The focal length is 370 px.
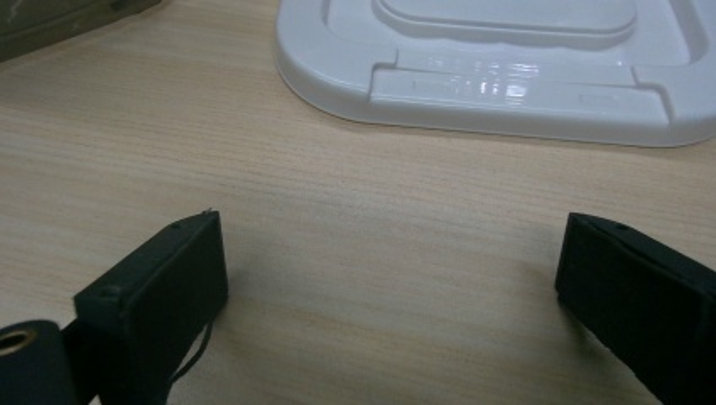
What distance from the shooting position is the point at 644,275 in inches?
2.50

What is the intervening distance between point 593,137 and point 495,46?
0.151 ft

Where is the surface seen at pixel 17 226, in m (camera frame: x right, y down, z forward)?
(-0.099, 0.007, 0.107)

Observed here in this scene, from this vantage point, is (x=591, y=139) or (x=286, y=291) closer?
(x=286, y=291)

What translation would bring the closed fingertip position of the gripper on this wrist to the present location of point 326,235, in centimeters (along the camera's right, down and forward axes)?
(-1.8, 0.3, -0.7)

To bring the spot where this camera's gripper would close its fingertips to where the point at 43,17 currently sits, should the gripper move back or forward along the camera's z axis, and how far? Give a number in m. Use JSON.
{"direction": "forward", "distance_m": 0.027}

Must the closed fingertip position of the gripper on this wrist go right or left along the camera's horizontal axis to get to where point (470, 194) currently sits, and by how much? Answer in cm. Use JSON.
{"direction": "right", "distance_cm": 2.5}

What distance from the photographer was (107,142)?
12.1 cm

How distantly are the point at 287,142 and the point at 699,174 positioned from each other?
5.16 inches

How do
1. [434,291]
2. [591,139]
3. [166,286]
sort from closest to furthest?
[166,286] → [434,291] → [591,139]

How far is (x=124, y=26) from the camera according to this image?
0.488ft

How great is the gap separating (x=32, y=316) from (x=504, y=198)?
133 mm

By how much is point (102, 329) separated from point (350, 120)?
9.4 centimetres

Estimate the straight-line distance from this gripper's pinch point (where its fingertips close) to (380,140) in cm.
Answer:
2.8

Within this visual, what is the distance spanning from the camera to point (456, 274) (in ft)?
0.327

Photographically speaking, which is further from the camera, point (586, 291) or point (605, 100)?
point (605, 100)

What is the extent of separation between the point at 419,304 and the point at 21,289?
107mm

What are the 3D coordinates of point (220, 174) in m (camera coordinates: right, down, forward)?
(-0.043, -0.009, 0.115)

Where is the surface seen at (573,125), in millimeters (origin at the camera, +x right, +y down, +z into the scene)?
(69, -24, 116)

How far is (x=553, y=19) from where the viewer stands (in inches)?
5.14

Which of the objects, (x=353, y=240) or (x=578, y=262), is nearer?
(x=578, y=262)

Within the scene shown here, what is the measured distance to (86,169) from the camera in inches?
4.57

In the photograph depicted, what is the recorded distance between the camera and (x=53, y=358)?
1.68 inches

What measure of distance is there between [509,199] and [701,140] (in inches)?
2.69

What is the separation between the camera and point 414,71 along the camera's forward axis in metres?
0.122

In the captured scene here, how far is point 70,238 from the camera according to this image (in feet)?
0.344

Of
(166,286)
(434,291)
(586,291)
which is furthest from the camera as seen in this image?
(434,291)
